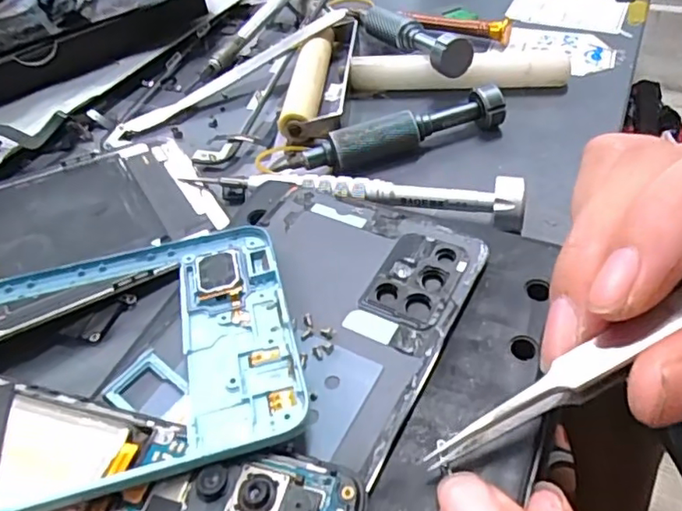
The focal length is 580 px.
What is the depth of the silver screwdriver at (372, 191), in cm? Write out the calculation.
Opposite edges: (180, 180), (525, 186)
True span across the view ≈ 12.3 cm
Span in the image = √((525 - 180)² + (186 - 180)²) = 345 px
Depth = focal length · true span / span in the image = 580 · 12.3 / 345 = 20.7 cm
